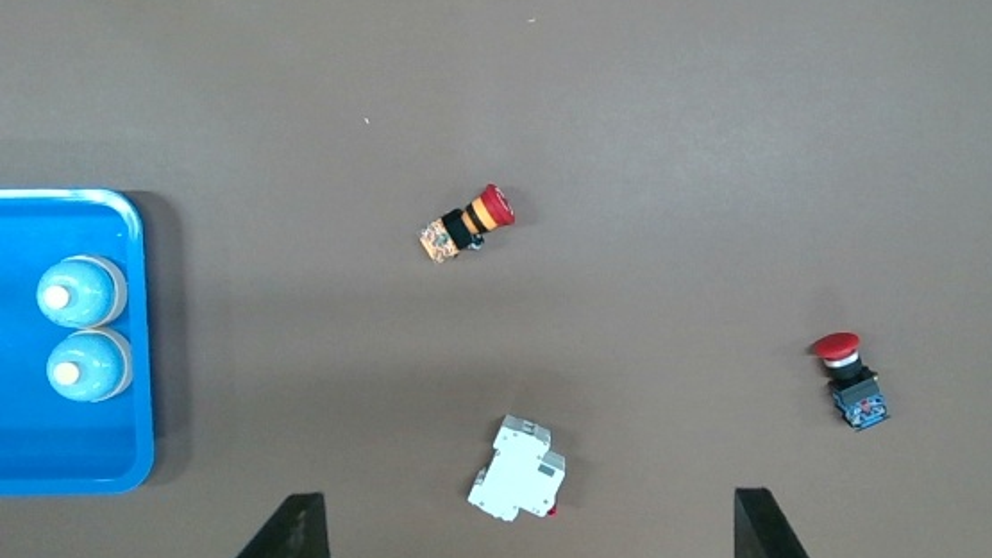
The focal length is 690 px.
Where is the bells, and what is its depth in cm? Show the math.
Location: (84, 292)
Opposite edges: (82, 256), (82, 328)
Size in the image = 328 − 256 = 72 px
Real size ≈ 6.1 cm
Depth = focal length × real size ÷ size in the image = 690 × 6.1 ÷ 72 = 58.5 cm
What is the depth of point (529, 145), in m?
0.60
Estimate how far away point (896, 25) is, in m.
0.59
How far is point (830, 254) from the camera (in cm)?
60.5
